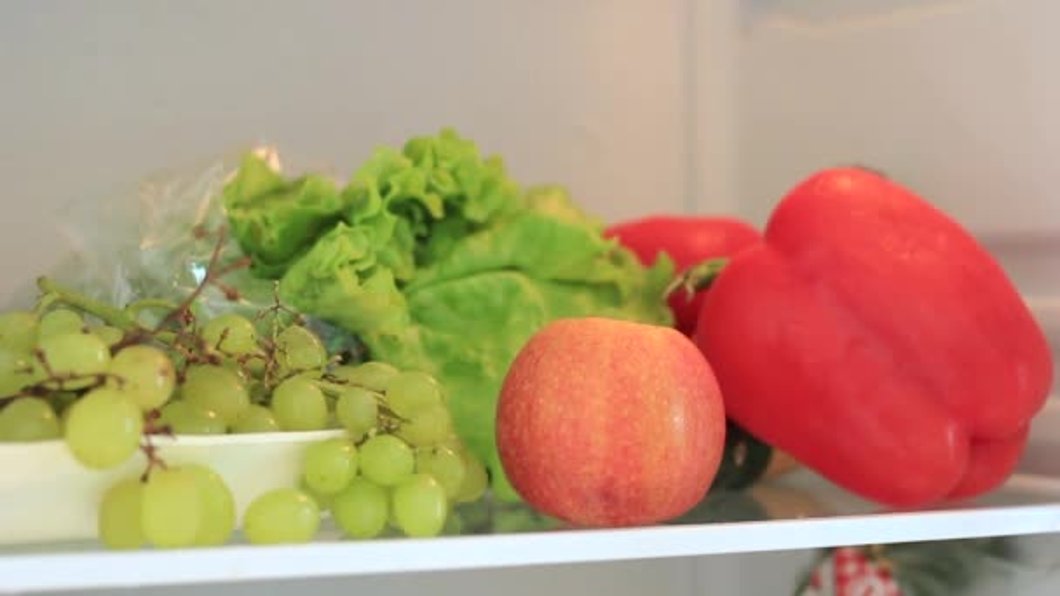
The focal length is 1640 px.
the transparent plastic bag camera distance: 617 mm
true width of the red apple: 74 mm
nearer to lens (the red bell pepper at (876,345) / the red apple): the red apple
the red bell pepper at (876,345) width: 106 mm
